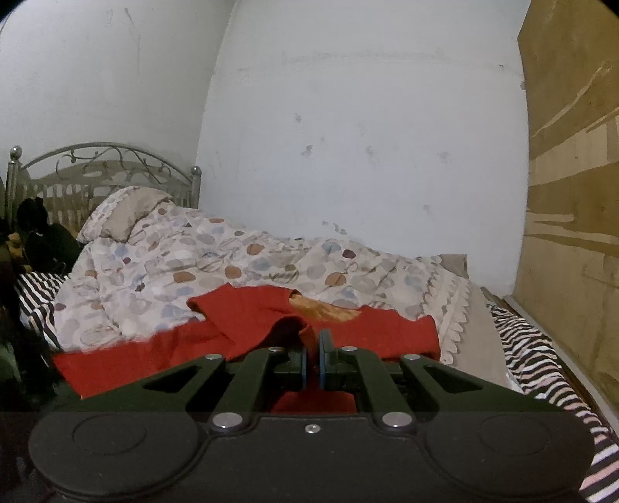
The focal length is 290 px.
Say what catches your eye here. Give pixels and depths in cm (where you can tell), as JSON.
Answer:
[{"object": "striped sheet", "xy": [533, 355], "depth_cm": 50.1}, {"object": "wooden board", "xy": [572, 193]}, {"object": "metal headboard", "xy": [96, 170], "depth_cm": 130.2}, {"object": "small red shirt", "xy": [240, 313], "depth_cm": 56.8}, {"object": "pillow", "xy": [123, 213], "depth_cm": 101.7}, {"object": "spotted duvet", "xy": [193, 263], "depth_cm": 82.4}]

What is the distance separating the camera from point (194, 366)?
8.2 centimetres

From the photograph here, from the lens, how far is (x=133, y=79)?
4.401 ft

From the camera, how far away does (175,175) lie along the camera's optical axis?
6.288 feet

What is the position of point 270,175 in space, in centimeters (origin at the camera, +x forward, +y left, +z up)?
(190.3, 29.0, 62.8)

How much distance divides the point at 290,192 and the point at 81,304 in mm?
1496

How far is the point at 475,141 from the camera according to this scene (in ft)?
4.509

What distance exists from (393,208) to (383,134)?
0.460 meters

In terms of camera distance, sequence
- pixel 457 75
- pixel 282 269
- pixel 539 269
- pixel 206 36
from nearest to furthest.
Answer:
pixel 282 269 → pixel 539 269 → pixel 457 75 → pixel 206 36

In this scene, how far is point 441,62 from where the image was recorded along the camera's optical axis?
135.1cm

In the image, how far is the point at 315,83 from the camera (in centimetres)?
168.5

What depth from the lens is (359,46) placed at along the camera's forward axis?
152.4cm

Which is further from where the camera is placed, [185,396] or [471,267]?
[471,267]

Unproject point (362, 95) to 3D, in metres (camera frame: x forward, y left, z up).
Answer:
(1.587, -0.312, 1.088)

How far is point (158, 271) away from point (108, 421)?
0.827 metres

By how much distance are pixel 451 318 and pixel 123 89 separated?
2.122 meters

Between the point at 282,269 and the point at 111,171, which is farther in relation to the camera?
the point at 111,171

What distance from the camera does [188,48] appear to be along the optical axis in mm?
1644
